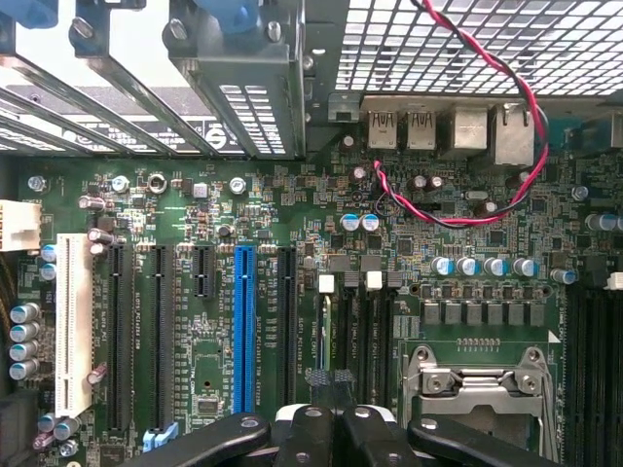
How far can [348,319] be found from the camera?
0.19 meters

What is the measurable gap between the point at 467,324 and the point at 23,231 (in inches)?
8.59

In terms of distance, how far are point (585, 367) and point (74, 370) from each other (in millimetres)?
249

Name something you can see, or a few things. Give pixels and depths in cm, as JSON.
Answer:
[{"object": "motherboard", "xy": [292, 205], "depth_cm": 19.0}]

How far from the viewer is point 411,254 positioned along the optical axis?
0.19 m

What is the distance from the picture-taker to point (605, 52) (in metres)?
0.12

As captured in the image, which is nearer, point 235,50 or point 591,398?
point 235,50

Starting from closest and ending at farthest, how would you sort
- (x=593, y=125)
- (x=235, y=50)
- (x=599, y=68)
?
(x=235, y=50), (x=599, y=68), (x=593, y=125)

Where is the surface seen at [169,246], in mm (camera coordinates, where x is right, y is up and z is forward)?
(-67, -4, 183)

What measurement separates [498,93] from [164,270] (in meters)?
0.17

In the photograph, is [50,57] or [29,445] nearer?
[50,57]

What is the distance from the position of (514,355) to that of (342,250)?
0.10 metres

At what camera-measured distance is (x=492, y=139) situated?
0.16 meters

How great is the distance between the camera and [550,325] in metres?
0.19

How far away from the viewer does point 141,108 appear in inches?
4.71

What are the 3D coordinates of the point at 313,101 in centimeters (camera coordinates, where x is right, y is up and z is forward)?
(0.1, 5.7, 16.1)

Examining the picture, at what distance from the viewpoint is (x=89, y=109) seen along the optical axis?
0.396 feet

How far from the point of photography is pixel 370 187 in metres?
0.19
